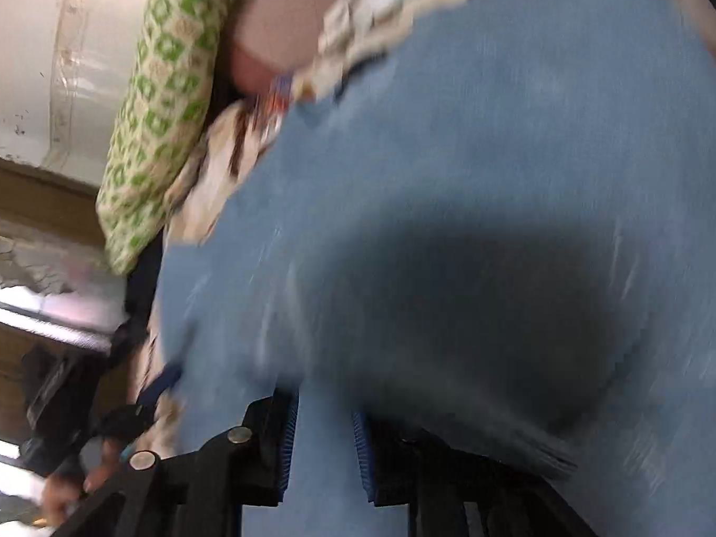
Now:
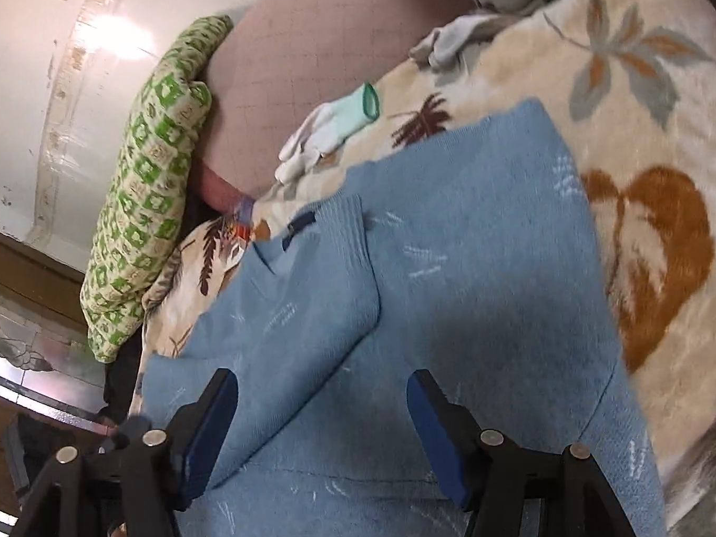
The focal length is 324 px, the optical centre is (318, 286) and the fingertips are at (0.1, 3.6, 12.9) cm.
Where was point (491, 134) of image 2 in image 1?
out of view
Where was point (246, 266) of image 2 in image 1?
[286, 135]
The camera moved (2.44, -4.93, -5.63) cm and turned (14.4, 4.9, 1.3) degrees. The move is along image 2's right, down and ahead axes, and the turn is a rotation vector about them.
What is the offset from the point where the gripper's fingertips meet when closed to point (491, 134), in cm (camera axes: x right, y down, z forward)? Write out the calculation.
Same point in image 1: out of view, so can't triangulate
Estimated depth ≈ 16.3 cm
Right of the camera ≈ 10.7 cm
Down from the camera ≈ -9.4 cm
From the fingertips = (right, down, depth) - fingertips = (10.7, -9.4, 16.3) - (0.1, 3.6, 12.9) = (10.6, -13.0, 3.4) cm
Between the fingers? no
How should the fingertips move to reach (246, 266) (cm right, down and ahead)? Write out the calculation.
Same point in image 1: (286, 135)
Lens distortion: too large to triangulate
Estimated depth ≈ 35.8 cm
Right of the camera = (x - centre x) × depth / focal length = (246 - 318) × 35.8 / 324 = -8.0 cm
Down from the camera = (y - centre y) × depth / focal length = (266 - 286) × 35.8 / 324 = -2.2 cm
From the fingertips = (right, down, depth) - fingertips = (-8.0, -2.2, 35.8) - (0.1, 3.6, 12.9) = (-8.1, -5.8, 22.9) cm
Between the fingers? no
